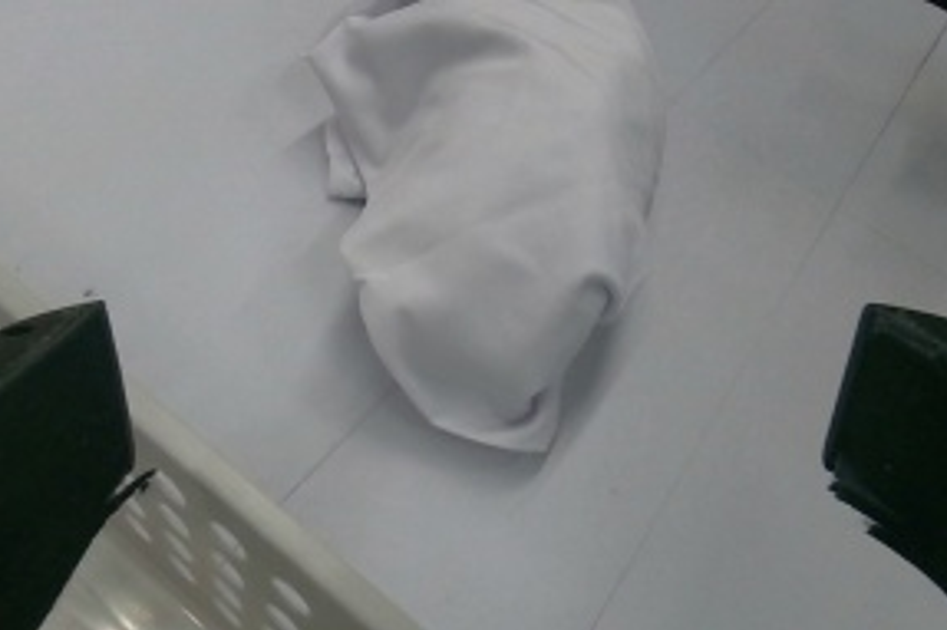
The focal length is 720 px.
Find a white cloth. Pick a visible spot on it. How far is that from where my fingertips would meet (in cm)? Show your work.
Where the fingertips would meet: pixel (464, 365), depth ~ 10.8 cm
White cloth: pixel (496, 123), depth ~ 20.9 cm
Ahead = object depth - fingertip depth = 20.9 - 10.8 = 10.1 cm
Right of the fingertips ~ 1.4 cm
Down from the fingertips ~ -7.5 cm
Distance = sqrt(ahead**2 + right**2 + down**2) = sqrt(10.1**2 + 1.4**2 + (-7.5)**2) = 12.7 cm
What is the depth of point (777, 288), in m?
0.298
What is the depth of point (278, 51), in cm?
30.8
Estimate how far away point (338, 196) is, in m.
0.271
